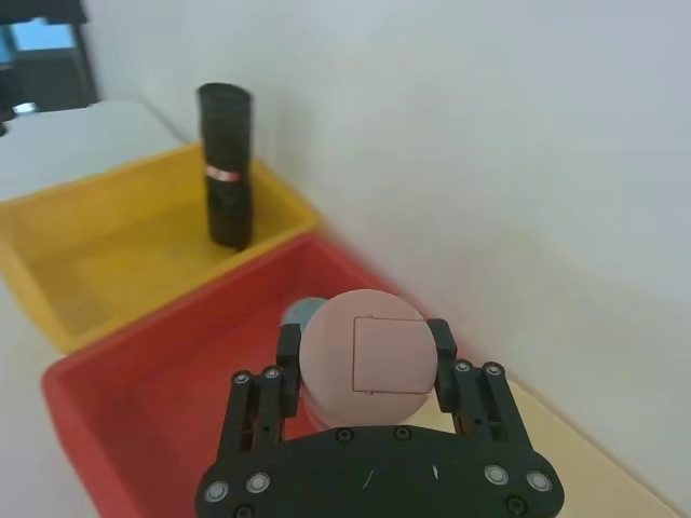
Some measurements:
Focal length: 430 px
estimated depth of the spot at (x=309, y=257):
40.2 centimeters
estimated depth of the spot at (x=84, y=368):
28.3 centimeters
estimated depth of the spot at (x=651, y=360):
24.8 centimeters
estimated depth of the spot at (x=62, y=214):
39.7 centimeters
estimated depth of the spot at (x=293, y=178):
43.6 centimeters
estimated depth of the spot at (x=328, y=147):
37.6 centimeters
